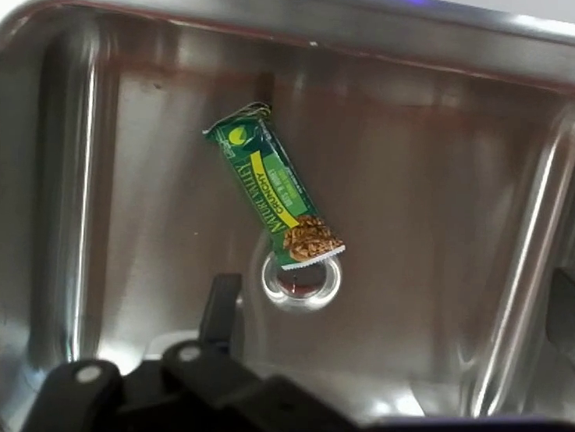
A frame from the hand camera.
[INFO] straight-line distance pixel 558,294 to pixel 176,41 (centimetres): 33.9
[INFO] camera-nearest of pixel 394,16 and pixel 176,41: pixel 394,16
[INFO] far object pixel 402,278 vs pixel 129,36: pixel 402,278
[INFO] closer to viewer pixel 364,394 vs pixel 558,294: pixel 558,294
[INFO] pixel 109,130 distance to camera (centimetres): 43.5
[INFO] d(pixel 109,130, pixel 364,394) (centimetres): 31.1
